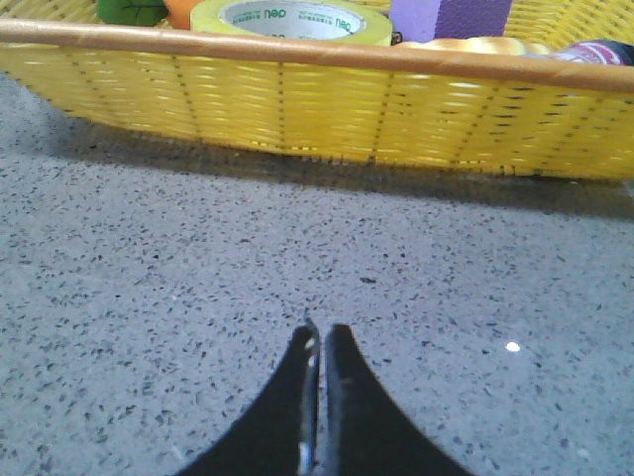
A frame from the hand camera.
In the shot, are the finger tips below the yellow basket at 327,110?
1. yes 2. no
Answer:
1.
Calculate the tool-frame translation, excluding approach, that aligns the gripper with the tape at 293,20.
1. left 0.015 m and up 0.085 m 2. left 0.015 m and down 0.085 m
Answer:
1.
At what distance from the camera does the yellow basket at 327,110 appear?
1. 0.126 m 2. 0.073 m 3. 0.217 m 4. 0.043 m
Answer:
3.
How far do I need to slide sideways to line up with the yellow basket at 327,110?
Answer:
Right 0.004 m
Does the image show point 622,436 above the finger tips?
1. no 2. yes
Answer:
1.
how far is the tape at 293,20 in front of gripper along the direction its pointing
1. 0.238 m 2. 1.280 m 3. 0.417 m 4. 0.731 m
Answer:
1.
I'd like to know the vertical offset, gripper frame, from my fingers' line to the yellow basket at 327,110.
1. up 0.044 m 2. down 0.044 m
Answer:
1.
